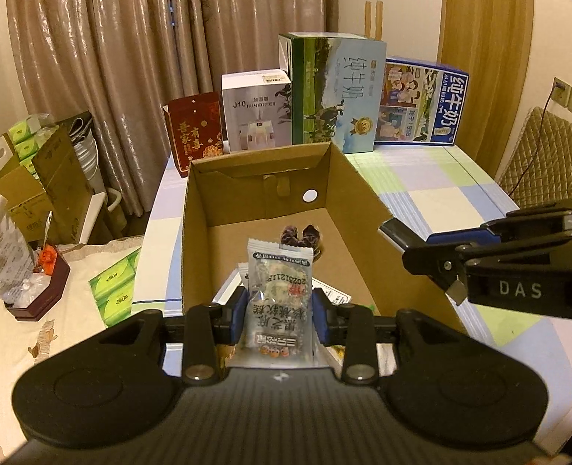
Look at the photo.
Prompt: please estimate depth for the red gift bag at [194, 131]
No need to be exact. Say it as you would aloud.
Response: Five hundred eleven millimetres.

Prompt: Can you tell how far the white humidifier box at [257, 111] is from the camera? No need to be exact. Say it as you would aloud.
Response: Five hundred five millimetres.

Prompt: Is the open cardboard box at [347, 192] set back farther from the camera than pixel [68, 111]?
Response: No.

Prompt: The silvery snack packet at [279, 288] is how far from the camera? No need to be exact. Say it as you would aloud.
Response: One hundred forty-nine millimetres.

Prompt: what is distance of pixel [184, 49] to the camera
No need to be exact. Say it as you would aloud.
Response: One thousand sixty millimetres.

